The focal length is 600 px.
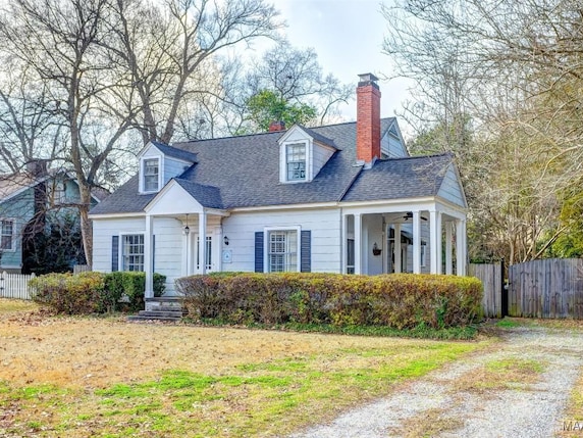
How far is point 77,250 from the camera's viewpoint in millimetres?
27468

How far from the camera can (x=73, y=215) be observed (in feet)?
94.0

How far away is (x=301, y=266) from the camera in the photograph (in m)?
16.1

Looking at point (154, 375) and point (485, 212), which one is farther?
point (485, 212)

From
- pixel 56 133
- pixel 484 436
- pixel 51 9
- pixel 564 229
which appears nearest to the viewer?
pixel 484 436

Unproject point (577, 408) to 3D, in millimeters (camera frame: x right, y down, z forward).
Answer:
(2927, 1941, 6064)

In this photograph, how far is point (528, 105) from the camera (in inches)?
357

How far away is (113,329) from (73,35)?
1166cm

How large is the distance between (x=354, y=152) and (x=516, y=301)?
6.16m

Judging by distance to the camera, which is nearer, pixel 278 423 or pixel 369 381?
pixel 278 423

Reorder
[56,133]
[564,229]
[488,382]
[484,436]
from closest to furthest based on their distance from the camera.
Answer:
[484,436]
[488,382]
[564,229]
[56,133]

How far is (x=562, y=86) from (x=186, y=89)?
2190 centimetres

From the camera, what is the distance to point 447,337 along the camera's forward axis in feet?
39.0

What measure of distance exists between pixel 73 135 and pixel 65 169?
6.32ft

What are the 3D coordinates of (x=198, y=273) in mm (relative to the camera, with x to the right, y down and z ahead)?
(-2749, 1593, 17659)

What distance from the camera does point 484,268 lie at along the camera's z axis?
16.2 meters

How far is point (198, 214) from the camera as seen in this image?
1717cm

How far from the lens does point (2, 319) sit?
16.3 metres

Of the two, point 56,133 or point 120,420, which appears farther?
point 56,133

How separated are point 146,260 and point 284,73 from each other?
2162cm

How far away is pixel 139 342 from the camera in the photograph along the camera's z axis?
1136cm

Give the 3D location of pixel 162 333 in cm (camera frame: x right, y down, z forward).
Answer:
(-277, 245, 1289)

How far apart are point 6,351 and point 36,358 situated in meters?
1.17
